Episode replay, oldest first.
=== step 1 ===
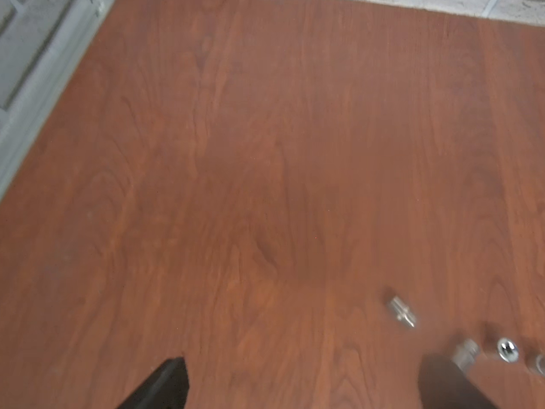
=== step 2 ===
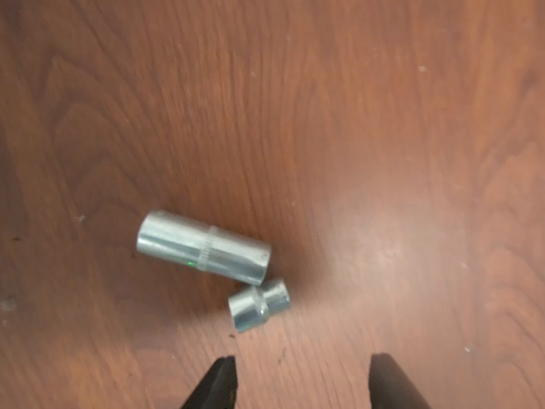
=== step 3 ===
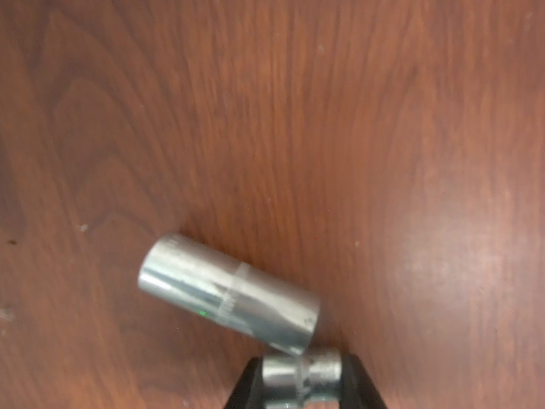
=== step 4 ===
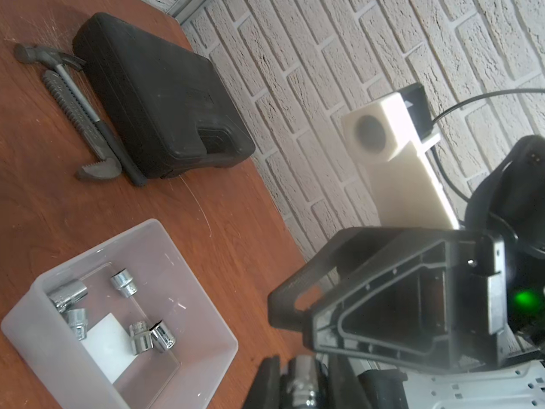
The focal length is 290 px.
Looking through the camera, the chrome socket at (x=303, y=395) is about 3 in away.
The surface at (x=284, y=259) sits 24 in from the camera.
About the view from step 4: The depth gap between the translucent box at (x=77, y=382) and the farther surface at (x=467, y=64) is 12 in.
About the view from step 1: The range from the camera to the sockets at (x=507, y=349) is 9 in.
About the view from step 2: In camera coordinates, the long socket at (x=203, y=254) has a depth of 4 in.
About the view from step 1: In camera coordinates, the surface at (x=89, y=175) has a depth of 13 in.
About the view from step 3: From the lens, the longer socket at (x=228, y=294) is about 3 in away.
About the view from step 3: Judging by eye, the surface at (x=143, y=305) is 4 in from the camera.
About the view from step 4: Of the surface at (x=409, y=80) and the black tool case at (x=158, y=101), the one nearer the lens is the black tool case at (x=158, y=101).
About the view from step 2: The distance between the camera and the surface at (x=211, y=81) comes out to 5 in.
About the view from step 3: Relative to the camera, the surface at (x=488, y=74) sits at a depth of 3 in.
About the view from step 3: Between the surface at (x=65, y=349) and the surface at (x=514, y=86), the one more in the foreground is the surface at (x=514, y=86).
